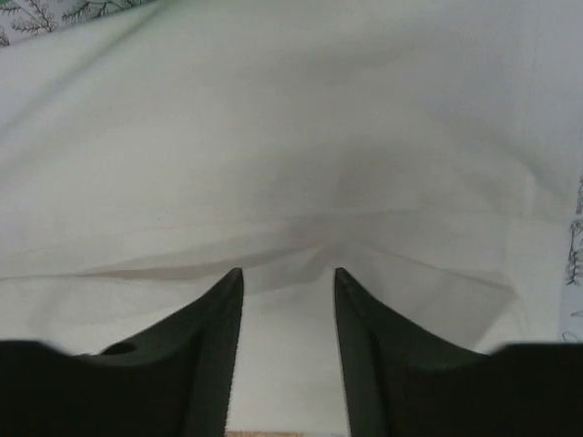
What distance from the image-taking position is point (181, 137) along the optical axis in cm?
19.6

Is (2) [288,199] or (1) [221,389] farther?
(2) [288,199]

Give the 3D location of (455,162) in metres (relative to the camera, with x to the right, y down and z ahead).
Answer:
(0.070, -0.024, 0.168)

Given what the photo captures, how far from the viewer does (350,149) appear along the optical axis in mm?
177

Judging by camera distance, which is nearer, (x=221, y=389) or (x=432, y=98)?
(x=221, y=389)

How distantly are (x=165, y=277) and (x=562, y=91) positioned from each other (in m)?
0.211

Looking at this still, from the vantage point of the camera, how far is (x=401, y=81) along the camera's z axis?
0.163 m

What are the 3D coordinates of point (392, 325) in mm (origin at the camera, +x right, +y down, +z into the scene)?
(23, 25, 90)

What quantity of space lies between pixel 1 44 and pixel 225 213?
14.7cm

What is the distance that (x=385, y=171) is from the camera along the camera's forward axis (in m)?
0.176

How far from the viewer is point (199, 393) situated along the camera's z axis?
0.076 m

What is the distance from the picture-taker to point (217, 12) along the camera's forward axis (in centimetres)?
17.2

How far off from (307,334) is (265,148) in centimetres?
10.4

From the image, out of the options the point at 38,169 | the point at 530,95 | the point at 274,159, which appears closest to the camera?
the point at 530,95

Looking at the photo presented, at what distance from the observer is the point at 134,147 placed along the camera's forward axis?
0.204 m

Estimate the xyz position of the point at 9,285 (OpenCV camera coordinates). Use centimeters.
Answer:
(-19.2, 4.6, 26.2)

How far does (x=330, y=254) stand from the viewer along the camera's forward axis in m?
0.196

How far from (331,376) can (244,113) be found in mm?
151

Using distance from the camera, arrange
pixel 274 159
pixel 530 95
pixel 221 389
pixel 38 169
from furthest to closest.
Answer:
1. pixel 38 169
2. pixel 274 159
3. pixel 530 95
4. pixel 221 389

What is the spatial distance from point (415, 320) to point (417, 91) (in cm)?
11.0

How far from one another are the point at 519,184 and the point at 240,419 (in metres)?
0.212

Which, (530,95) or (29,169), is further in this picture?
(29,169)

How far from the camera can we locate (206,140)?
0.193 m
